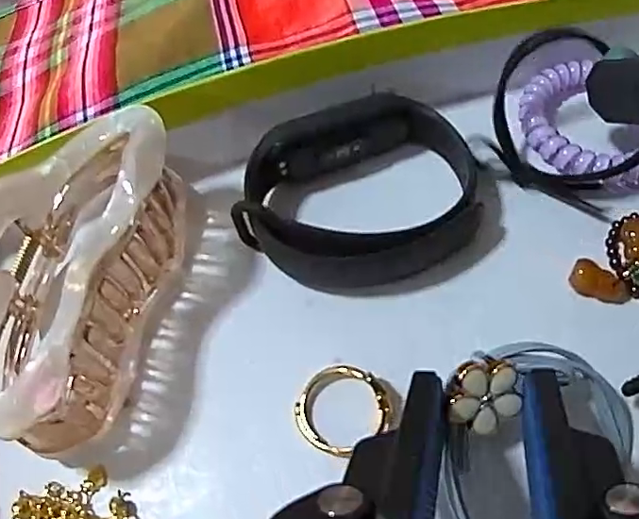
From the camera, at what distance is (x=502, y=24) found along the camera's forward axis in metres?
0.163

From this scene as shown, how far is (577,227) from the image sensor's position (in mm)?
150

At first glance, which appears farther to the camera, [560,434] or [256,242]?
[256,242]

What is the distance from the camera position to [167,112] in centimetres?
16.3

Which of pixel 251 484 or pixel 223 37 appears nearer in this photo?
pixel 251 484

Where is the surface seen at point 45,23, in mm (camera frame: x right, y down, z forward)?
(-146, -113, 254)

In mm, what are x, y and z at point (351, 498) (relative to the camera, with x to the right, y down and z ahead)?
(3, 35, 80)

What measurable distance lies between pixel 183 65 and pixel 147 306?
9.8 centimetres

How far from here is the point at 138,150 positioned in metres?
0.138

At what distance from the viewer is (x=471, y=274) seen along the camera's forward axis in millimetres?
148

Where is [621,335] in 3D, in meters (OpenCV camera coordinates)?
(0.076, 0.020, 0.132)

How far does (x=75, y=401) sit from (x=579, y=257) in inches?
5.29

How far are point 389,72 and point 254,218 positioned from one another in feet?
0.203

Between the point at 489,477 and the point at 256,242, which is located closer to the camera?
the point at 489,477

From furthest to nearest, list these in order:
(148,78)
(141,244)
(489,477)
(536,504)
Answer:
(148,78) > (141,244) > (489,477) > (536,504)

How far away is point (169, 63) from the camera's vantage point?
0.207m

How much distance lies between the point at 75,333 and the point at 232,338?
0.044m

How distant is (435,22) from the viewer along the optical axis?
159 millimetres

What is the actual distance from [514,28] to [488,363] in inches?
4.21

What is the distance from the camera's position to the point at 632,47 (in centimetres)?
17.3

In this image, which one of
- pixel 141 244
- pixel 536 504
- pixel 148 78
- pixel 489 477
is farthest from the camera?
pixel 148 78

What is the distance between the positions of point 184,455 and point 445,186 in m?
0.103

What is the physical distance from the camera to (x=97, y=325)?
13.2 centimetres
